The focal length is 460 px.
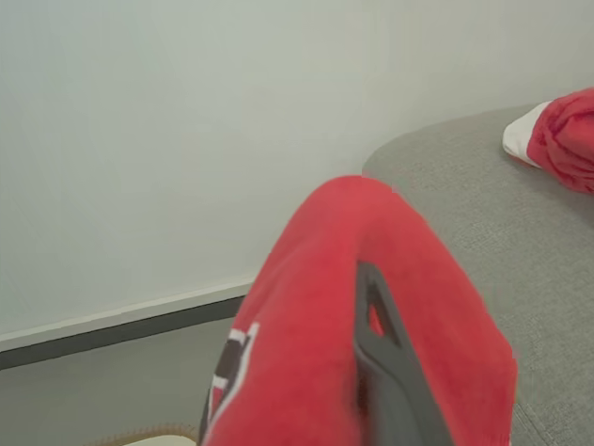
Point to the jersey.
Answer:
(324, 362)

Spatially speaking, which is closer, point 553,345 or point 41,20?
point 553,345

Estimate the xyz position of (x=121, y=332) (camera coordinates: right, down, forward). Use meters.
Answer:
(-0.288, 0.183, 0.803)

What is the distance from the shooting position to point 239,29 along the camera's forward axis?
58.5cm

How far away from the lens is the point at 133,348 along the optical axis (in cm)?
79.9

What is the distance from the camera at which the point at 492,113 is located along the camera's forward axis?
1.742 ft

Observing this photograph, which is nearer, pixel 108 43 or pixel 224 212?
pixel 108 43

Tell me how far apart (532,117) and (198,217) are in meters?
0.482

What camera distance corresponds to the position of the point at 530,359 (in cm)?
26.8

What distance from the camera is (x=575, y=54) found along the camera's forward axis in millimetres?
644

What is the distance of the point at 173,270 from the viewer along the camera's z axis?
75.6 centimetres

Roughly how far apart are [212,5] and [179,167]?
0.217 m

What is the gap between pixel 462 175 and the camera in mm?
428

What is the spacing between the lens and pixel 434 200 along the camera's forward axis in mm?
420

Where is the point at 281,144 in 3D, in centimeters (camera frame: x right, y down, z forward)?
(-2.2, -11.1, 66.9)

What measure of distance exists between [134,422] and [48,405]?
15.6 cm

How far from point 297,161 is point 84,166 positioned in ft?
0.927
